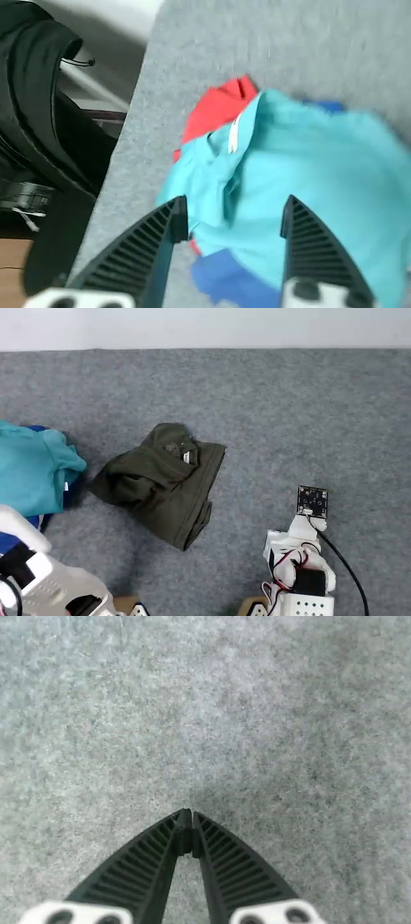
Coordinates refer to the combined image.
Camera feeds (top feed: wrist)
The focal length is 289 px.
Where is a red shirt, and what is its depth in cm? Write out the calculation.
Pixel: (216, 109)
Edges: (186, 123), (253, 86)
Size in pixels = sqrt((253 - 186)^2 + (123 - 86)^2) = 77 px
Physical size ≈ 10.0 cm
Distance = focal length * physical size / size in pixels = 289 * 10.0 / 77 = 37.5 cm
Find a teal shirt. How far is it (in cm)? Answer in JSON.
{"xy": [321, 174], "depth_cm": 22.8}
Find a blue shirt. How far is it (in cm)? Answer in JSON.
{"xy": [218, 279], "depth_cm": 28.6}
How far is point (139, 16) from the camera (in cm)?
68.5
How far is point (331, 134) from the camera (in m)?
0.28
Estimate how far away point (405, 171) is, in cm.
22.0
